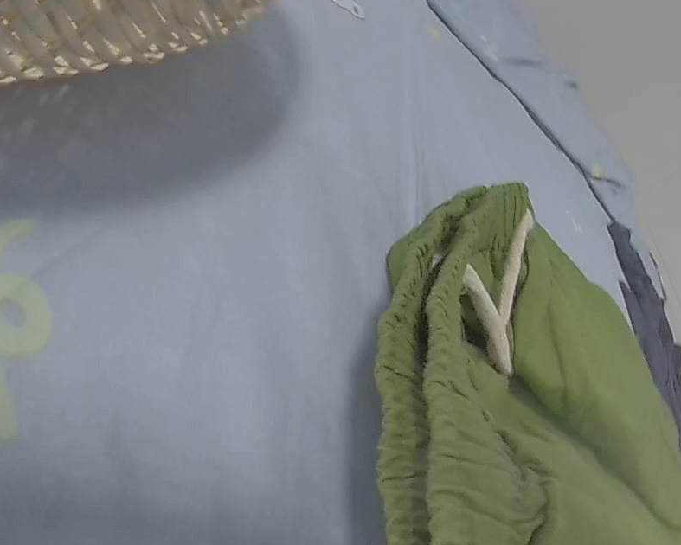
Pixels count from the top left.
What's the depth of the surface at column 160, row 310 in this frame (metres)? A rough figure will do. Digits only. 0.12
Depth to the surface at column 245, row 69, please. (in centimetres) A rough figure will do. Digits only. 21
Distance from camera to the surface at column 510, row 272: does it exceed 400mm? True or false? False.
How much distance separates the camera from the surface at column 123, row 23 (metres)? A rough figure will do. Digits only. 0.09
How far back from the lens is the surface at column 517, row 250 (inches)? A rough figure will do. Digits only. 8
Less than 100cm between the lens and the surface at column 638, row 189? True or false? False.
